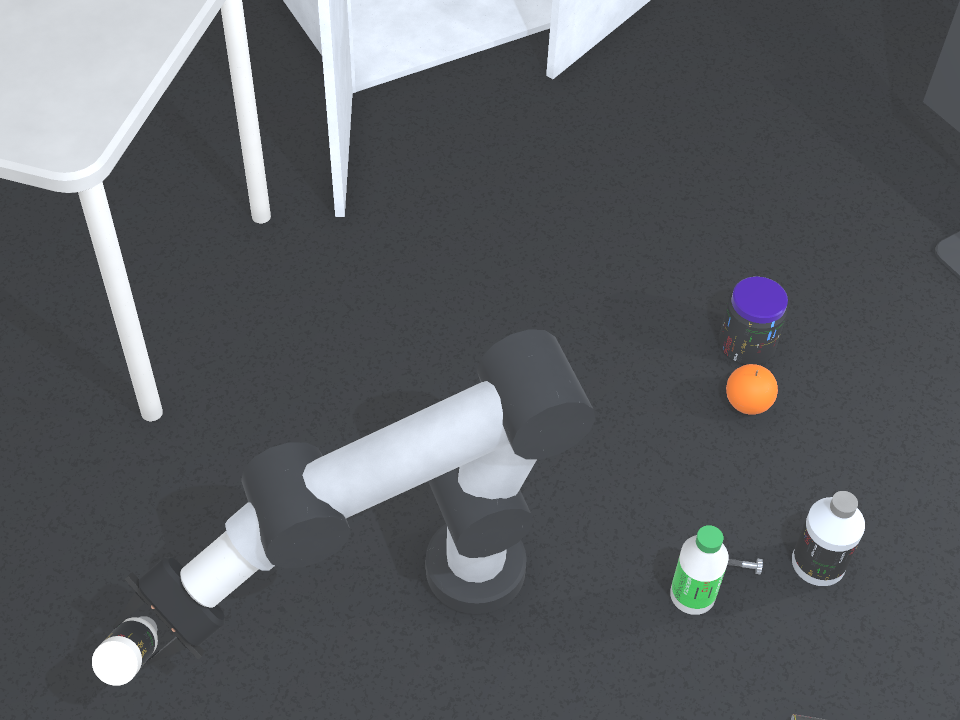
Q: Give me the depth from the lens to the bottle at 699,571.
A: 5.3 ft
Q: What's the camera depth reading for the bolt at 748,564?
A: 5.6 ft
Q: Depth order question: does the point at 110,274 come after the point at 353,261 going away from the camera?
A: no
